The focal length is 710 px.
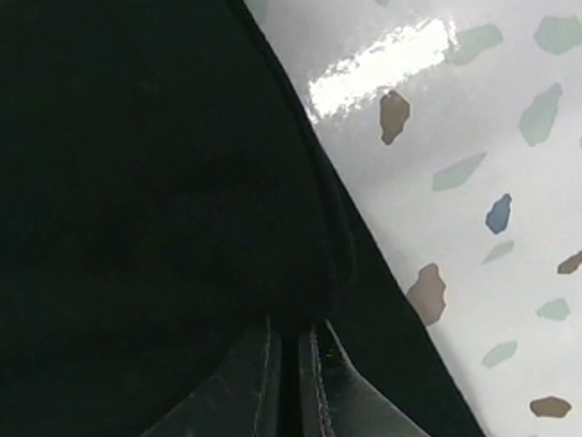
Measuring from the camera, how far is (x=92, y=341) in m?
0.177

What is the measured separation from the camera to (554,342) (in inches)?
8.07

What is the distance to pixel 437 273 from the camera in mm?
190

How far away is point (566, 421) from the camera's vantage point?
0.720ft

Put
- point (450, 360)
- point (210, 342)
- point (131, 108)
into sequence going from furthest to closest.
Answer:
point (450, 360) > point (210, 342) > point (131, 108)

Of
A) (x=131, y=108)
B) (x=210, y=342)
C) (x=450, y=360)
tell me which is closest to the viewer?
(x=131, y=108)

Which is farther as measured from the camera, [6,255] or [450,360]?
[450,360]

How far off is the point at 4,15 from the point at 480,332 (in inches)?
5.76

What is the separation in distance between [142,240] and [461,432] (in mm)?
115

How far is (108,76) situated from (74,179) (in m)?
0.026

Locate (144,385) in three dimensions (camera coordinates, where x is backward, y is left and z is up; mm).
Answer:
(-182, 38, -43)

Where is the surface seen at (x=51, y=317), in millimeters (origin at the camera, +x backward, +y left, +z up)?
(-173, 59, -25)

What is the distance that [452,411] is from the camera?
20.8cm

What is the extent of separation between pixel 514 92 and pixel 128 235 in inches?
3.89

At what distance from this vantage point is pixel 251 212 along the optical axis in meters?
0.164

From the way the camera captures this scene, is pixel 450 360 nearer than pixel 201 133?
No

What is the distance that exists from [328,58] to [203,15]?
0.101 ft

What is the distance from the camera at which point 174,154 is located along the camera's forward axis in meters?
0.159

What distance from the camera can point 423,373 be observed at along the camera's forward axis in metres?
0.201

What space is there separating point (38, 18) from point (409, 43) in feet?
0.265

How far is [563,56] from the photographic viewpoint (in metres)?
0.168

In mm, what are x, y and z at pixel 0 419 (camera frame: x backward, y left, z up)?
(-185, 77, -54)

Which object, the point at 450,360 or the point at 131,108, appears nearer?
the point at 131,108
